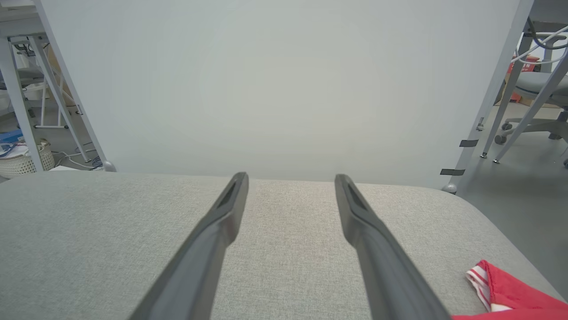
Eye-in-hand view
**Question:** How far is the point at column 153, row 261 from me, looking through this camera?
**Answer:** 27.7 cm

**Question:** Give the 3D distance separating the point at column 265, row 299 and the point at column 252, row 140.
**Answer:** 48.4 cm

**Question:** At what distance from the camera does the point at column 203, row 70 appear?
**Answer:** 58.5 cm

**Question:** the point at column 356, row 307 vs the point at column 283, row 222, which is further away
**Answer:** the point at column 283, row 222

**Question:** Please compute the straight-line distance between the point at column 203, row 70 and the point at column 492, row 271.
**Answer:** 68.2 cm

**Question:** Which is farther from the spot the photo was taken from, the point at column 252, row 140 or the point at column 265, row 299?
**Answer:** the point at column 252, row 140

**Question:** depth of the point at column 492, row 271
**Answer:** 24.0 cm

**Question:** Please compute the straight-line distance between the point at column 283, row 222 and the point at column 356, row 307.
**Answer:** 14.7 cm

